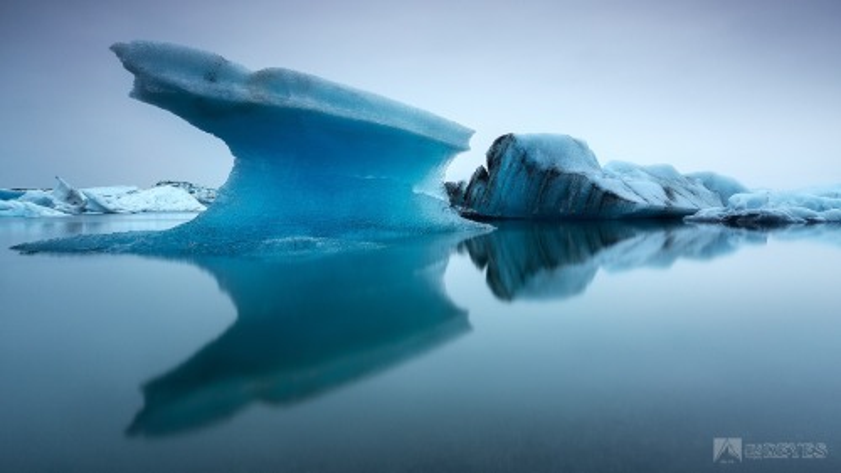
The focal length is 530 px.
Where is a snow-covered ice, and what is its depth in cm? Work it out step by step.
Pixel: (295, 157)
Opposite edges: (133, 96), (476, 224)
Size in the image = sqrt((476 - 133)**2 + (224 - 96)**2) = 366 px
Real size ~ 344.1 cm
Distance = focal length * real size / size in the image = 530 * 344.1 / 366 = 498.3 cm
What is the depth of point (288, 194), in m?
5.111
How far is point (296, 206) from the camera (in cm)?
511.5
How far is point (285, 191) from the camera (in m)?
5.104
